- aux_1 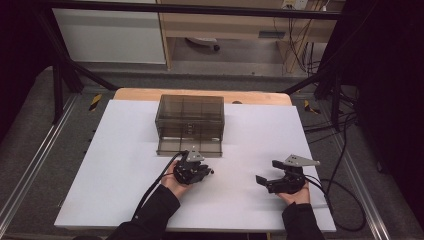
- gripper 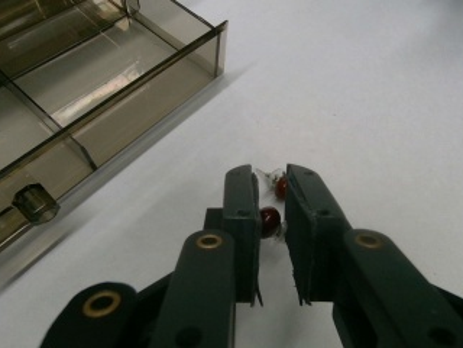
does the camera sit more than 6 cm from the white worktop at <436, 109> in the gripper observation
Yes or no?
yes
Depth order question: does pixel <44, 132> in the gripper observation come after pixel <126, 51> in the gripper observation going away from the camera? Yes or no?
no
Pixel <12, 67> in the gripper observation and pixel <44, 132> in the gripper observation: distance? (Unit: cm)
4 cm
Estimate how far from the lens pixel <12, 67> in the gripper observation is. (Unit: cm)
14 cm
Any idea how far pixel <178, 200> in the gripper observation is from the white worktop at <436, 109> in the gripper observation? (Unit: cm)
14 cm
